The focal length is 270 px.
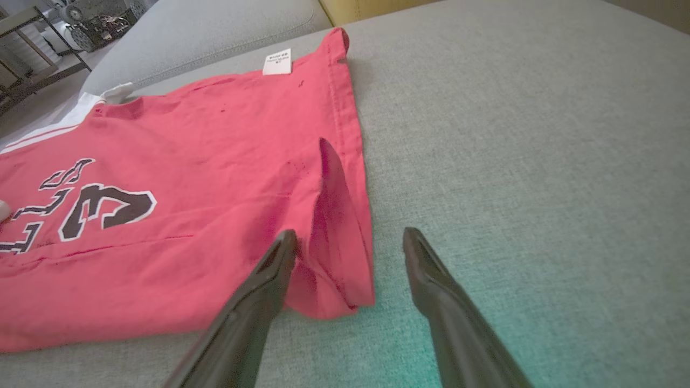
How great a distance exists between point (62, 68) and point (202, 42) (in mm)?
2941

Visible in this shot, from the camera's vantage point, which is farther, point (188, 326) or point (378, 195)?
point (378, 195)

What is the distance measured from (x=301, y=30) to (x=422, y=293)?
56.6 cm

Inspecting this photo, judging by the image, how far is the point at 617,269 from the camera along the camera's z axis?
0.111 metres

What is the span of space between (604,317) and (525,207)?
0.183 ft

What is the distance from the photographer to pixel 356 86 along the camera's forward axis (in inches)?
8.38

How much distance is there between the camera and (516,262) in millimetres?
120

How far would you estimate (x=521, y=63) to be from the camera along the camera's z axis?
198mm

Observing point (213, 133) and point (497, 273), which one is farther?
point (213, 133)

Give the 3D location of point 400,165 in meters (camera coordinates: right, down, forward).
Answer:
(0.033, -0.029, 0.157)

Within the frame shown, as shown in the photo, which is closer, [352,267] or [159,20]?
[352,267]

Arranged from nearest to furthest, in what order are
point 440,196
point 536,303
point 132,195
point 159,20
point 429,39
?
1. point 536,303
2. point 440,196
3. point 132,195
4. point 429,39
5. point 159,20

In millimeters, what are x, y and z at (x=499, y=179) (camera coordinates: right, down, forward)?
(83, -19, 142)

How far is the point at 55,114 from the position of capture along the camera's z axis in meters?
1.469

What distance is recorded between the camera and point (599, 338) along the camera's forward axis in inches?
3.98

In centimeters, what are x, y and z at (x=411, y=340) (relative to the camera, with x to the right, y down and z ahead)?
(2.8, 5.3, 11.2)

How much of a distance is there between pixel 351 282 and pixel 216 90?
0.225 m

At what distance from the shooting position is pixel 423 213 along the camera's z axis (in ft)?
0.455

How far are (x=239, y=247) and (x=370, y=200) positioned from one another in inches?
2.83

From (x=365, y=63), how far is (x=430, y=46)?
0.062 meters

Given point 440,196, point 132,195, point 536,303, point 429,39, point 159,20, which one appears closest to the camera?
point 536,303

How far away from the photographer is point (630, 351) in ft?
0.319

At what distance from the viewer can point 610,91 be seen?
0.166 metres
